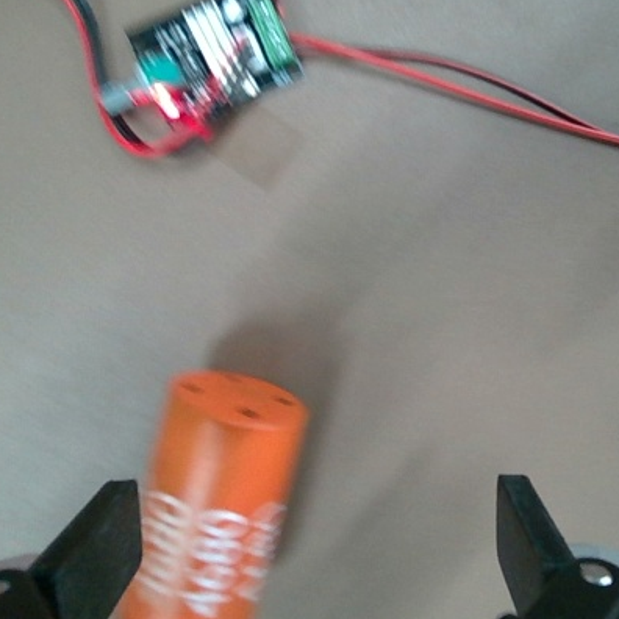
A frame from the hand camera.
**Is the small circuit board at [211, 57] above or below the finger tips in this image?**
Above.

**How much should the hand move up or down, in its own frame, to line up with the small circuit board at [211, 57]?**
Up: 126 mm.

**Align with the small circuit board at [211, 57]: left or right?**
Left.

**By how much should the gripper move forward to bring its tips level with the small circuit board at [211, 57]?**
Roughly 43 mm.

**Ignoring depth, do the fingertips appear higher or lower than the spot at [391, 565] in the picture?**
Higher.

